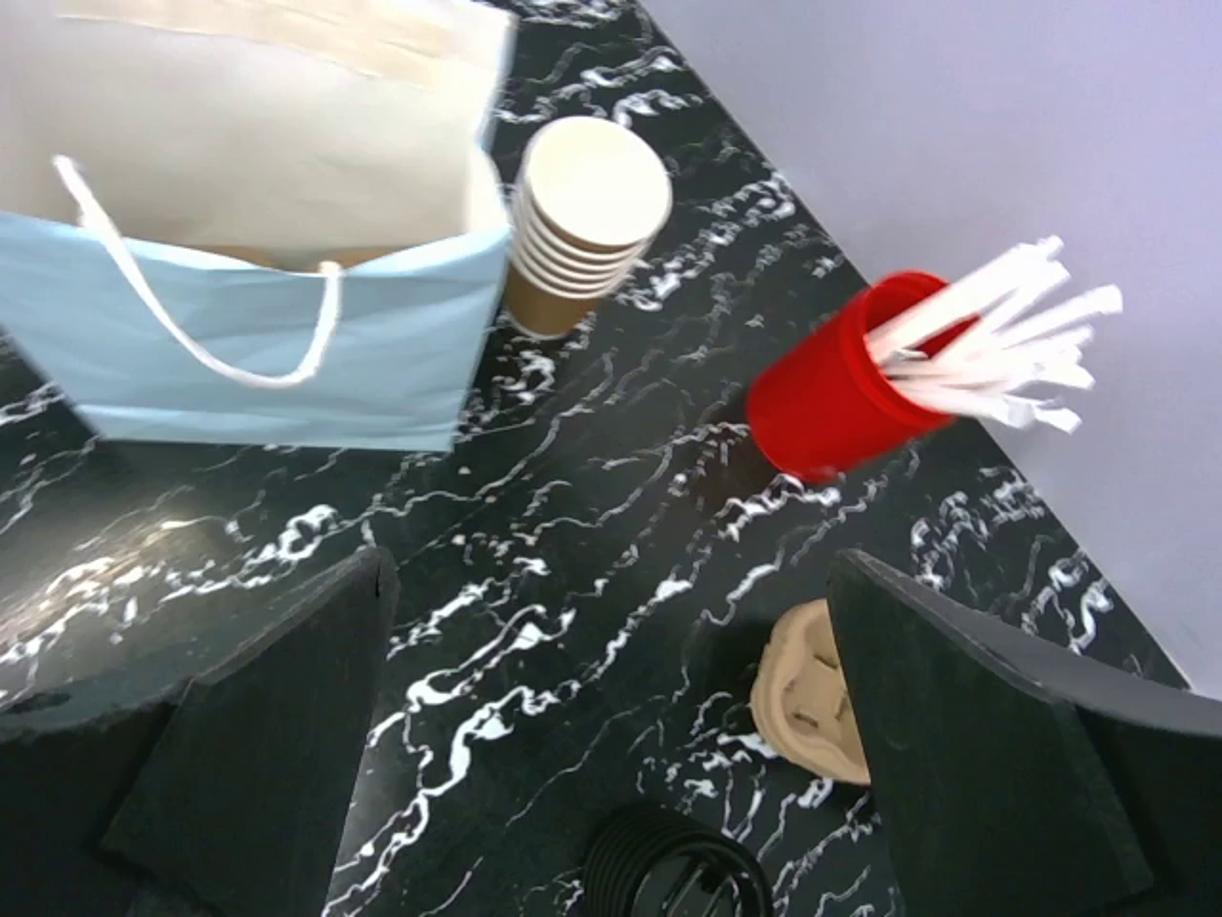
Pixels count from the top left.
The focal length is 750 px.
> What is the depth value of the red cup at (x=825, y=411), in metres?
0.523m.
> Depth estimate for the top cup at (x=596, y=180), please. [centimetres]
44.2cm.
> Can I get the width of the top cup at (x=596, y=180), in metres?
0.089m.
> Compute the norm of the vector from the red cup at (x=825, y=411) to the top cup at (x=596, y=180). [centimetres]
22.1cm.
